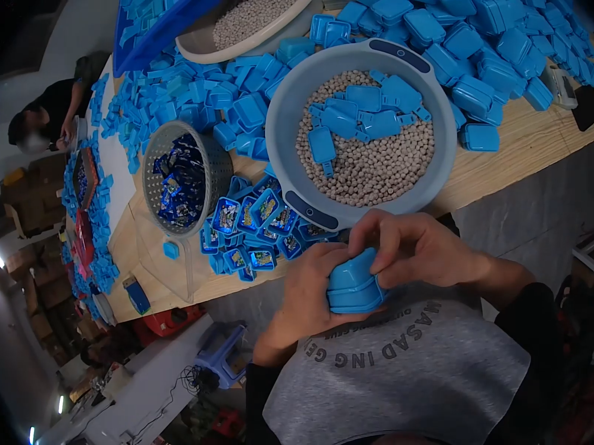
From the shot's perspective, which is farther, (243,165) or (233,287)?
(233,287)

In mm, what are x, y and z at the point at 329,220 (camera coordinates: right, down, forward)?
(44, -2, 312)

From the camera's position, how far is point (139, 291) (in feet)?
2.779

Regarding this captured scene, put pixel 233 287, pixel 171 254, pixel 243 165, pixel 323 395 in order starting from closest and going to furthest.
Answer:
pixel 323 395, pixel 243 165, pixel 233 287, pixel 171 254

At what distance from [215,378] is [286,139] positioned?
5.711ft

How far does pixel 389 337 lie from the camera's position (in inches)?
7.03

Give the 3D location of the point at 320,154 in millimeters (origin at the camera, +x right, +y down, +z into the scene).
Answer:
(37, -108, 351)

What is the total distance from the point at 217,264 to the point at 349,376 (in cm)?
40.3

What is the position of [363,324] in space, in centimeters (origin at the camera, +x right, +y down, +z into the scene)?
(6.6, 10.3, 20.6)

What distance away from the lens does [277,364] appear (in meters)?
0.287

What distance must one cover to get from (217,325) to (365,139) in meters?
2.116

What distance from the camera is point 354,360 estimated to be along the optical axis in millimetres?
189

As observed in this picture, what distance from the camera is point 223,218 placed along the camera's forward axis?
377 mm

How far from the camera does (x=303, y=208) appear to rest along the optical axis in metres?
0.324

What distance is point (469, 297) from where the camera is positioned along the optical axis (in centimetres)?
27.6

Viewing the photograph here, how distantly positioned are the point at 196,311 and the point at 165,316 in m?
0.322

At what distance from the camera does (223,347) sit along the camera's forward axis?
140.6 centimetres

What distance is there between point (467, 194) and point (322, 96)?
0.287 m

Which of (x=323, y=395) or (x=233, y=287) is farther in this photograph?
(x=233, y=287)

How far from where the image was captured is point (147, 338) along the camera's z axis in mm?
1695

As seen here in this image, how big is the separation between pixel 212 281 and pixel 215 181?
0.302 meters

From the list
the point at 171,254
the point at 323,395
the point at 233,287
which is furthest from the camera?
the point at 171,254
